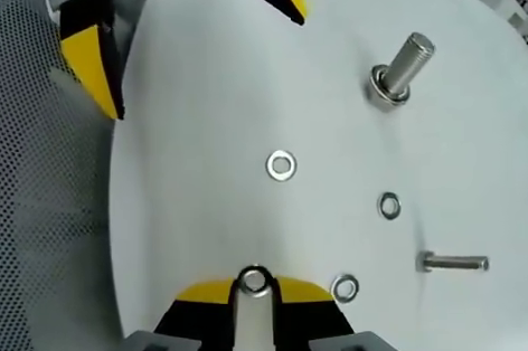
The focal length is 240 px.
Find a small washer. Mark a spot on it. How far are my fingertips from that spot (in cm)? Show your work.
Where the fingertips would meet: pixel (252, 284), depth ~ 12.5 cm
Small washer: pixel (280, 155), depth ~ 15.0 cm
Forward = object depth - fingertip depth = 15.0 - 12.5 = 2.5 cm
Right of the fingertips ~ 1.8 cm
Down from the fingertips ~ -7.5 cm
Distance = sqrt(forward**2 + right**2 + down**2) = sqrt(2.5**2 + 1.8**2 + (-7.5)**2) = 8.1 cm
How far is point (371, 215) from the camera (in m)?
0.138
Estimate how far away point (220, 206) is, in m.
0.143
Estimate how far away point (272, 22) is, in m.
0.183
